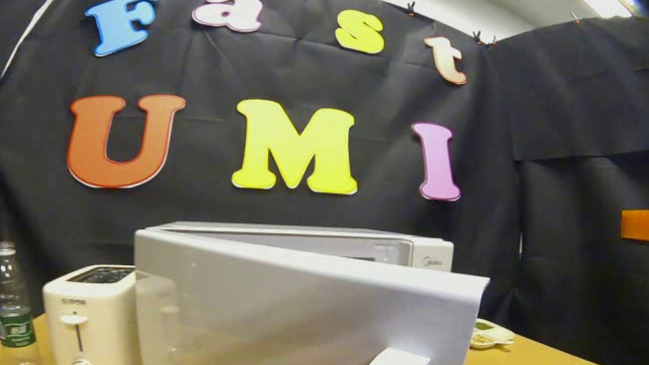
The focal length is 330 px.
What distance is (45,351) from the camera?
27.9 centimetres

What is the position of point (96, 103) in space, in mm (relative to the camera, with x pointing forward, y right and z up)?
(657, -566, 279)

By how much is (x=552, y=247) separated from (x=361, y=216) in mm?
687

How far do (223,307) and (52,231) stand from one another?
26.45 inches

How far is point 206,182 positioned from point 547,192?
1071mm

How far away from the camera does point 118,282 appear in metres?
0.330

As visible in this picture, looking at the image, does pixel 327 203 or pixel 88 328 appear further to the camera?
pixel 327 203

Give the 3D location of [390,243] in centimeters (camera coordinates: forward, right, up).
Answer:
(38.2, 8.2, -8.3)

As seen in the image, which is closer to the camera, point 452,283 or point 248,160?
point 452,283

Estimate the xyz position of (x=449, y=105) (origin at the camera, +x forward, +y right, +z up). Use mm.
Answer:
(1031, 431, 324)

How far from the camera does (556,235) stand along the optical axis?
858 millimetres

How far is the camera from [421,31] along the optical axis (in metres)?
1.116

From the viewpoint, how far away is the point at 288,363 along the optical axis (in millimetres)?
141

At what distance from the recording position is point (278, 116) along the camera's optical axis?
848 millimetres

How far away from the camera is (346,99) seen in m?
0.925

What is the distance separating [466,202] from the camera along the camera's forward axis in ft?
3.118

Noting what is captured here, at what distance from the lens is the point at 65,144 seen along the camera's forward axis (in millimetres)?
598

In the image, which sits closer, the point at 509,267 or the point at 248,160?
the point at 248,160

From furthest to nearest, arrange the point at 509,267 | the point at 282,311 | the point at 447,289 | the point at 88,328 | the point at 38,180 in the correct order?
the point at 509,267, the point at 38,180, the point at 88,328, the point at 282,311, the point at 447,289

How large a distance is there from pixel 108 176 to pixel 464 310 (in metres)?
0.776

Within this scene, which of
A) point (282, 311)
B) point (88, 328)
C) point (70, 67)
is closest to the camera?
point (282, 311)

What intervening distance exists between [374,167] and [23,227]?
94.1cm

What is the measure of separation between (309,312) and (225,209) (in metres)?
0.638
